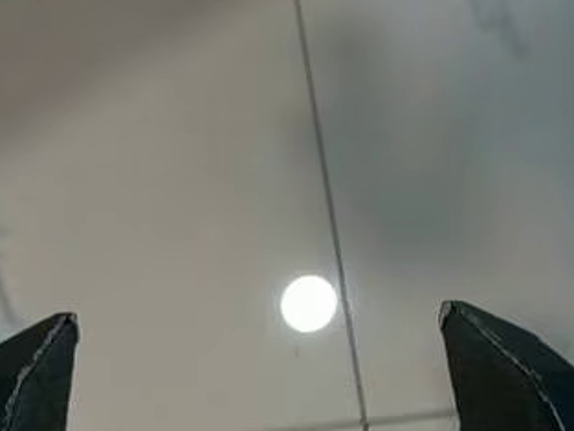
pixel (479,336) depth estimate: 4 inches
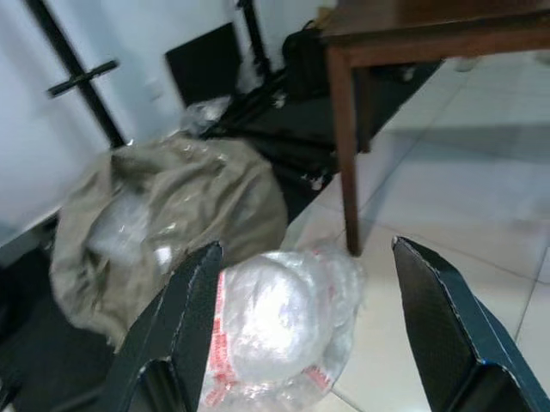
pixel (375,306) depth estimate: 37 inches
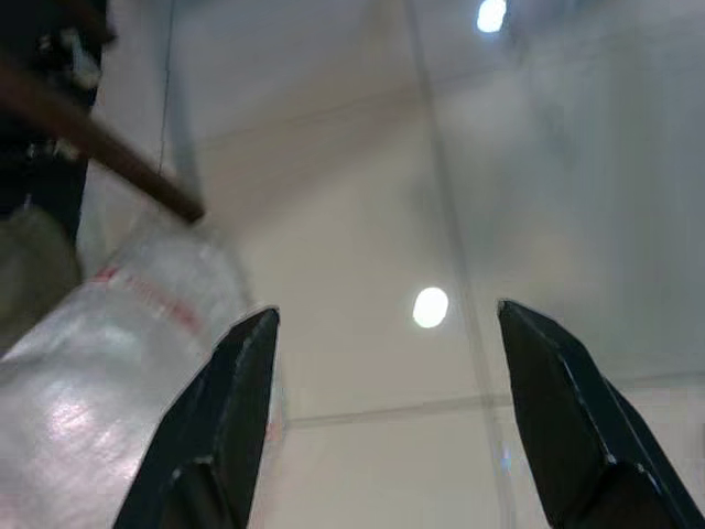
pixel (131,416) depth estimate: 18 inches
